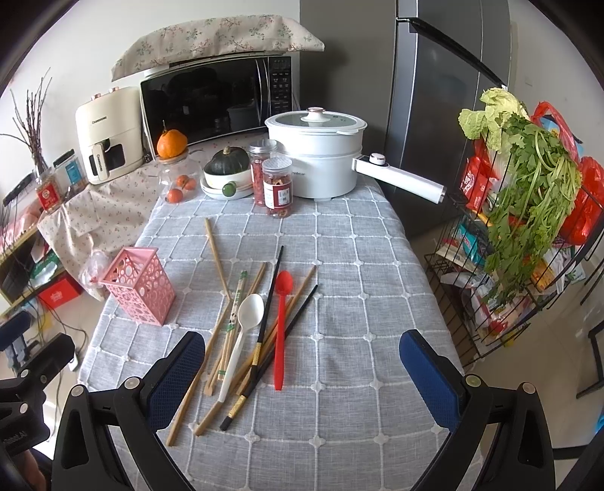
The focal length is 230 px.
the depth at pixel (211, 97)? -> 18.9 inches
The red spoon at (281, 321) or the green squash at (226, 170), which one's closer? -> the red spoon
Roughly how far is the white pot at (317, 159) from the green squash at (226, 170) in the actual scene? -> 8.4 inches
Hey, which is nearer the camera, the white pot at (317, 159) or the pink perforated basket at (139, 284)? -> the pink perforated basket
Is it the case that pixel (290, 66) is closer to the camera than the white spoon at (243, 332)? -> nope
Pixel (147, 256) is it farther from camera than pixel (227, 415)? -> yep
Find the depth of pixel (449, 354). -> 10.3 inches
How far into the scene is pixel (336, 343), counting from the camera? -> 11.4 inches
